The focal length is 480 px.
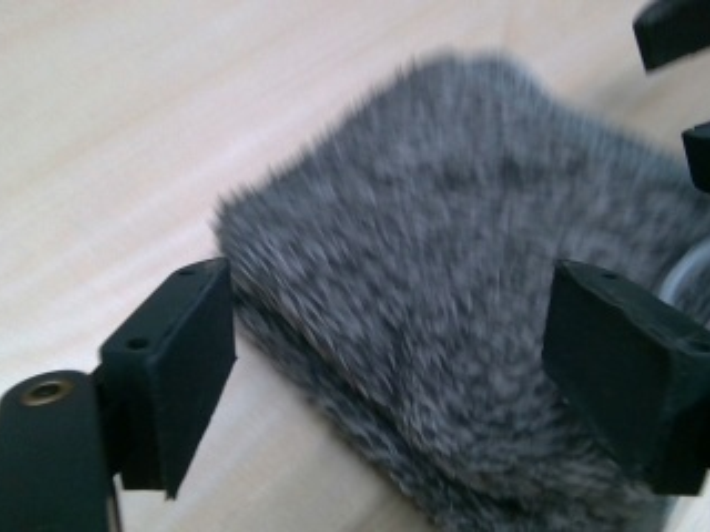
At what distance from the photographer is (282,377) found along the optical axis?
0.469ft

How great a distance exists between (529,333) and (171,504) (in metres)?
0.10

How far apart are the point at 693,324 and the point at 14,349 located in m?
0.17

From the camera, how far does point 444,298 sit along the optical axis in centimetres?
14.6

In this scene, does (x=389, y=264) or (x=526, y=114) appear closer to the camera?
(x=389, y=264)

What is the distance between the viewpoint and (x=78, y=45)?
0.724 feet

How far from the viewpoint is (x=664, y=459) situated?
70mm

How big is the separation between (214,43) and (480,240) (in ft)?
0.52

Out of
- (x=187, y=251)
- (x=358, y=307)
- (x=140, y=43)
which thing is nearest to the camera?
(x=358, y=307)

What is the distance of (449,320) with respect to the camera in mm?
142

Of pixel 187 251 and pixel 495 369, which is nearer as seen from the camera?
pixel 495 369

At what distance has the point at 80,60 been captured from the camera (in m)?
0.21

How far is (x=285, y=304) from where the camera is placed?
14.1cm

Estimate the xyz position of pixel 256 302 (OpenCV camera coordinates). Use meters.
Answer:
(-0.030, 0.011, 0.144)

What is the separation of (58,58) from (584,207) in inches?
9.16

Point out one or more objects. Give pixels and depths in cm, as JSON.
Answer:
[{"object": "towel", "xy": [464, 278], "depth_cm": 14.9}]

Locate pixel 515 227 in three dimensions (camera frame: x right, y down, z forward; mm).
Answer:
(54, -13, 163)

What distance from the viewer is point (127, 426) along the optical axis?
68mm
